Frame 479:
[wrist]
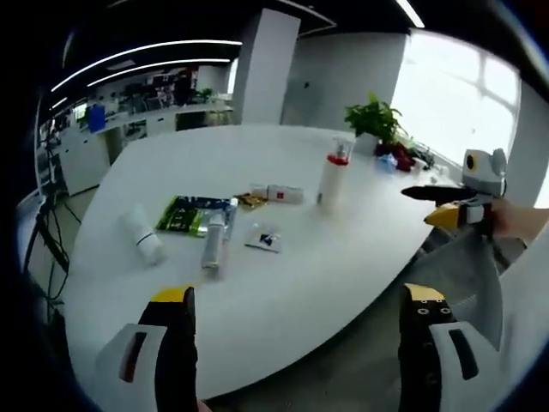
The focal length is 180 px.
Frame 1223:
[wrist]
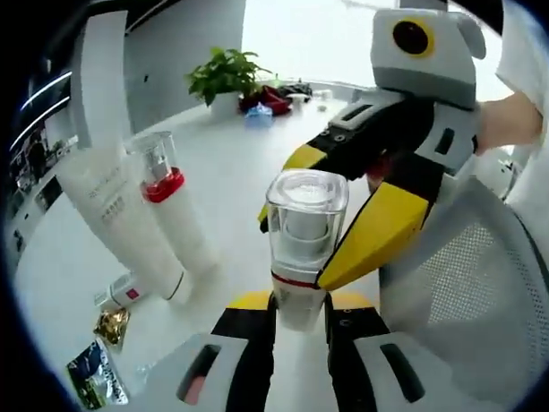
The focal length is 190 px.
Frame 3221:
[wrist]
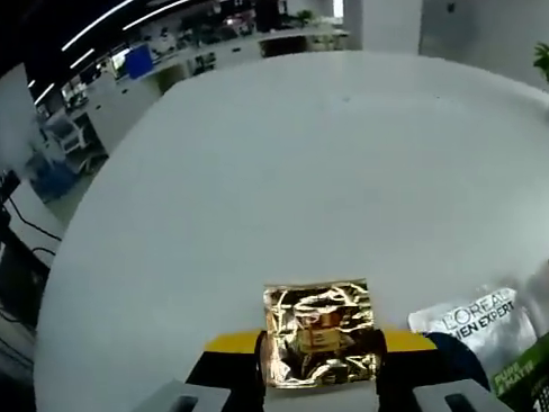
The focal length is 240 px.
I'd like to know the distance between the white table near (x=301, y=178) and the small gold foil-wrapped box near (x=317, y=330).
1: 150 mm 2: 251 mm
1
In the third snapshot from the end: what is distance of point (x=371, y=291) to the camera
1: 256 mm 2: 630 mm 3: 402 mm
1
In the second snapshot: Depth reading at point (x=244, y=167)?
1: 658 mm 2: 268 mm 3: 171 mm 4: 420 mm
4
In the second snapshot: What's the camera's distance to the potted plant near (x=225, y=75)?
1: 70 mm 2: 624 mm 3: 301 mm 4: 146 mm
2
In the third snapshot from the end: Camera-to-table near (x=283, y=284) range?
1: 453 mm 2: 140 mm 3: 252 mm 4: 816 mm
3
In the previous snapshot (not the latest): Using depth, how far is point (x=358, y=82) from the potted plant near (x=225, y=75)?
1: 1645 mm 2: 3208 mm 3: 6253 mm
1
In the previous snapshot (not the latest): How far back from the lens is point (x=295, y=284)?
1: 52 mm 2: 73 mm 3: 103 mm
2
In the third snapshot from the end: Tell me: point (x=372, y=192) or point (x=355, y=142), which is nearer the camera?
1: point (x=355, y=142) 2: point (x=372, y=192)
2
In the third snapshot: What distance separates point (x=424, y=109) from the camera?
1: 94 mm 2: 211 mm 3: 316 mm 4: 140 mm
3
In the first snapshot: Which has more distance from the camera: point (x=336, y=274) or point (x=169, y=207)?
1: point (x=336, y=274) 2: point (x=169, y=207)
2
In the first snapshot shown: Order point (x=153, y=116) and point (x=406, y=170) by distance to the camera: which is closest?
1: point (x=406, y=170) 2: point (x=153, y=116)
1
